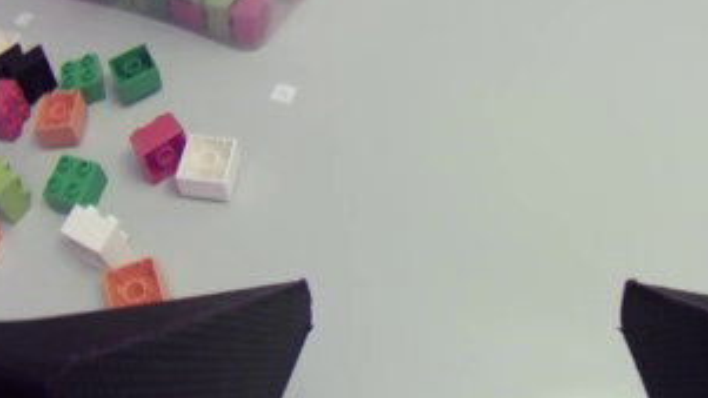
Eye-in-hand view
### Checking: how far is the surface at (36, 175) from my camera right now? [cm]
The depth is 32.6 cm.

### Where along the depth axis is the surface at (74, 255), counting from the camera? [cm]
About 29.8 cm.

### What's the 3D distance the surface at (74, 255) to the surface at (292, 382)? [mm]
It comes to 155 mm.

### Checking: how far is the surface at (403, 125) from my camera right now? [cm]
I'd estimate 35.9 cm.

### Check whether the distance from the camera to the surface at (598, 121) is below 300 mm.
no

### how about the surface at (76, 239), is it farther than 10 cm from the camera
yes

